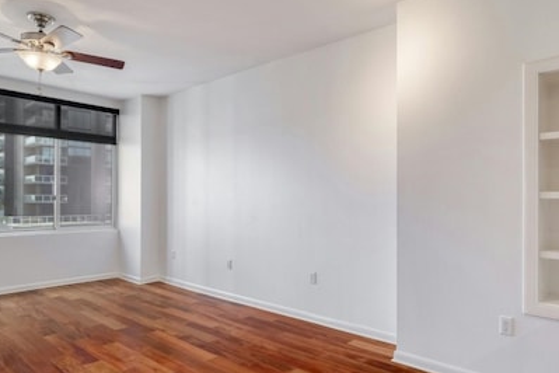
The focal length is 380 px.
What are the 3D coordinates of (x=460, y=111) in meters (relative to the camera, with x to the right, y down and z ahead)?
(1.26, -0.52, 2.56)

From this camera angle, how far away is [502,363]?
7.51 ft

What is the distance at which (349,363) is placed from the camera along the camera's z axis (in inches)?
110

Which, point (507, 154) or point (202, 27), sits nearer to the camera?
point (507, 154)

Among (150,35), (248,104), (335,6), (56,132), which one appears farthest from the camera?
(56,132)

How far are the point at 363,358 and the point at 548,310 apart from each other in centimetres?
135

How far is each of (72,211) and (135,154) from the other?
1.25 metres

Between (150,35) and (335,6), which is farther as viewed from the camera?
(150,35)

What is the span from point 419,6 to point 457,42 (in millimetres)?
438

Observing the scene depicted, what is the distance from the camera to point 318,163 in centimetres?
377

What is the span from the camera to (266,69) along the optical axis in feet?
14.2

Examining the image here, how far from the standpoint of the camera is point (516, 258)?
227 centimetres

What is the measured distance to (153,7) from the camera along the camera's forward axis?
10.2 ft

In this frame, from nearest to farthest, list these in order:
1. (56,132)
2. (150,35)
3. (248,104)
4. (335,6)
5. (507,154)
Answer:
1. (507,154)
2. (335,6)
3. (150,35)
4. (248,104)
5. (56,132)

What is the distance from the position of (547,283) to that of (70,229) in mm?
5933

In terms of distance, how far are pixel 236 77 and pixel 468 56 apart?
2.88m

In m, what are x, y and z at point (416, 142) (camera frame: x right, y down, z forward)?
(1.03, -0.33, 2.76)

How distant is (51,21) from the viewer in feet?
11.0

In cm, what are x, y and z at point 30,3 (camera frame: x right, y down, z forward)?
(-189, -139, 307)

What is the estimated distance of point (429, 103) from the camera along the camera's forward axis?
8.89ft

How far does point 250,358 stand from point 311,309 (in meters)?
1.01

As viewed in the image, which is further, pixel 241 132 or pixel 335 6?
pixel 241 132

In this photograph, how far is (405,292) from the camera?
278 centimetres
